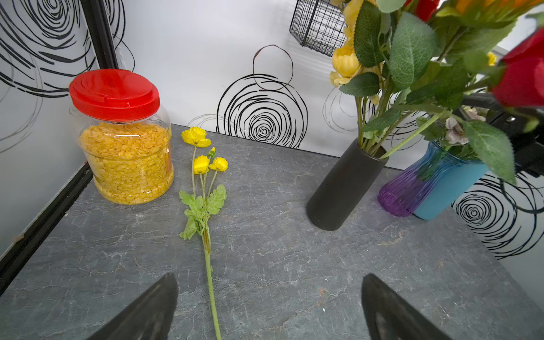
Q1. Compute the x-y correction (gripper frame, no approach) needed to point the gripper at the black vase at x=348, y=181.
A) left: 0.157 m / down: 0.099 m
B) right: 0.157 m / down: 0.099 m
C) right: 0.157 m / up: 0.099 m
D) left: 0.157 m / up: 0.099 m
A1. B)

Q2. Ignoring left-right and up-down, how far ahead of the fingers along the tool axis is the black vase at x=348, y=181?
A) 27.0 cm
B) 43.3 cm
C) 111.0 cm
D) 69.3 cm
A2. A)

